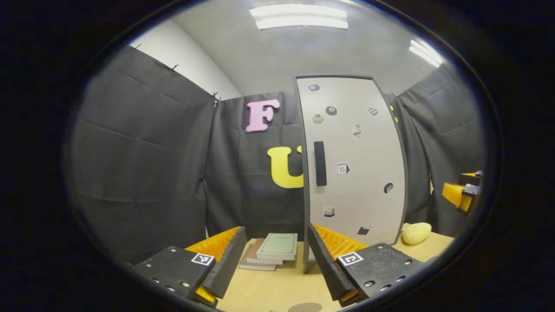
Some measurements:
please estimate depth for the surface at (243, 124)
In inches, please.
42.8 in
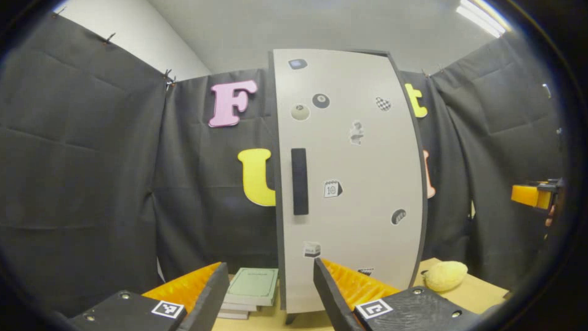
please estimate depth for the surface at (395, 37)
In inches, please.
67.7 in
